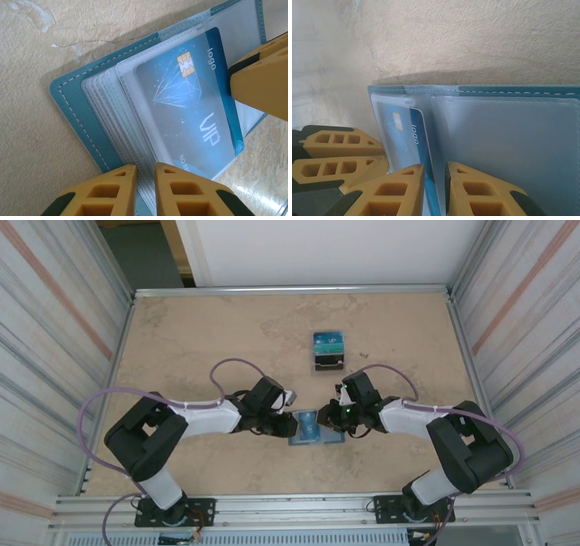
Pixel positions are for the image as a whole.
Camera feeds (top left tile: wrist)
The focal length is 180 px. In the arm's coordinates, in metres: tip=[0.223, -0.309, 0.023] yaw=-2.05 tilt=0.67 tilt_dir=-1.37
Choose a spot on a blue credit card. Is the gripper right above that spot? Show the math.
Blue credit card: at (189, 112)
Spot straight below the gripper: (143, 171)
Gap right in the image ~ 0.023 m
Gap up in the image ~ 0.031 m
Image right, in the arm's axes = (cos(yaw), sin(yaw)) = (cos(-2.05), sin(-2.05)) = (-0.461, -0.887)
Image up, in the arm's axes = (-sin(yaw), cos(yaw)) = (0.887, -0.461)
Move = gap right * image right + gap up * image up = 0.023 * (-0.461, -0.887) + 0.031 * (0.887, -0.461) = (0.017, -0.035) m
Goal = tip + move = (0.223, -0.309) + (0.017, -0.035) = (0.240, -0.344) m
Distance to move = sqrt(0.017**2 + (-0.035)**2) = 0.039 m
Lined up (within 0.02 m)? 0.039 >= 0.02, so no
